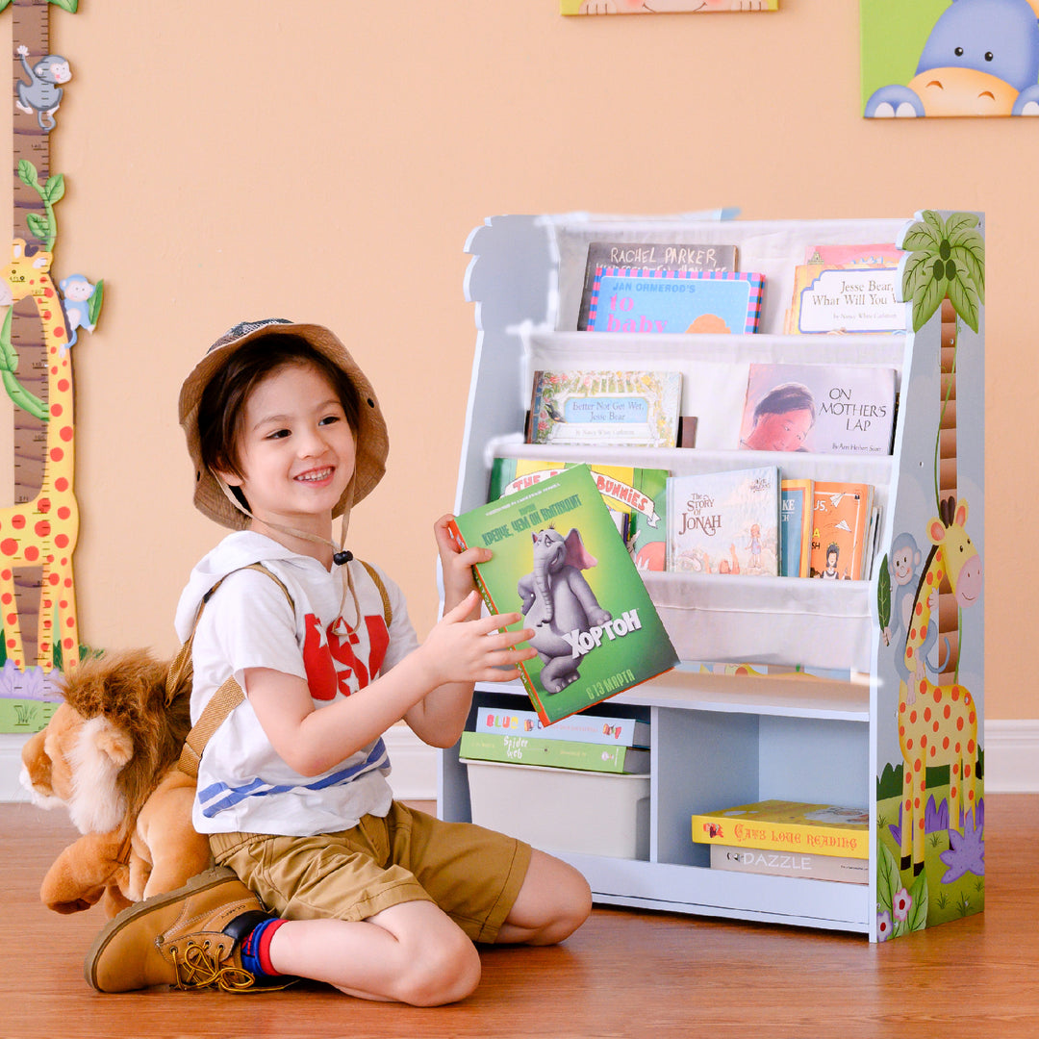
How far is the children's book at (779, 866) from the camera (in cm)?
348.2
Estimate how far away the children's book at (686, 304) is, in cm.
374.2
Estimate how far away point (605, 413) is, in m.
3.735
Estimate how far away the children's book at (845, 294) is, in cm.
364.9
